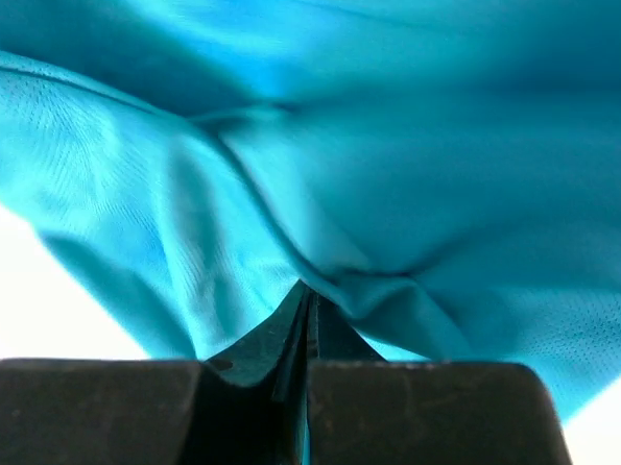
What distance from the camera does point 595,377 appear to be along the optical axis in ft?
0.388

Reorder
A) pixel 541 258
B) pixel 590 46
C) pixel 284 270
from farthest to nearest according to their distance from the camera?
1. pixel 284 270
2. pixel 541 258
3. pixel 590 46

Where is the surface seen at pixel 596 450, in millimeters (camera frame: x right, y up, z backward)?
(111, -85, -152)

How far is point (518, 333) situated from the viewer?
12.1cm

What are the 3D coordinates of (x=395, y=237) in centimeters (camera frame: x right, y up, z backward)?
(2.5, -0.1, -12.1)

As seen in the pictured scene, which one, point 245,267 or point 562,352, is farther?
point 245,267

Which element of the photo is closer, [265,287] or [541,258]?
[541,258]

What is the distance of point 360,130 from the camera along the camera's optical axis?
0.365ft

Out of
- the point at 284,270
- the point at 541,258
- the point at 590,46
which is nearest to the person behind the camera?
the point at 590,46

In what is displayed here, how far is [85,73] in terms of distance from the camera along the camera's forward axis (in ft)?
0.423

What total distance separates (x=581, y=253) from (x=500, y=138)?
0.039 metres

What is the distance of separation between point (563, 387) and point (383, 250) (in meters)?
0.071

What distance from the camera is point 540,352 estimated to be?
0.393ft

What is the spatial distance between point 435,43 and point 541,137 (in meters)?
0.035

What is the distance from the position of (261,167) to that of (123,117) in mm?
46

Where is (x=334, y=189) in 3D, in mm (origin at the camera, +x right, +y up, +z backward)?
(7, 13, -119)

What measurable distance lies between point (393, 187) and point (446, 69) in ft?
0.108

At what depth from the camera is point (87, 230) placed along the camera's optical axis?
154mm

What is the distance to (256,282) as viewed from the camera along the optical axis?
0.147 metres

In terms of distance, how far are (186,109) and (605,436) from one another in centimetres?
18.7

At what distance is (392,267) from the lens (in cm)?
12.7

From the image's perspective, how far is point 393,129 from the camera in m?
0.109

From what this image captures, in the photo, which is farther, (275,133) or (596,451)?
(596,451)
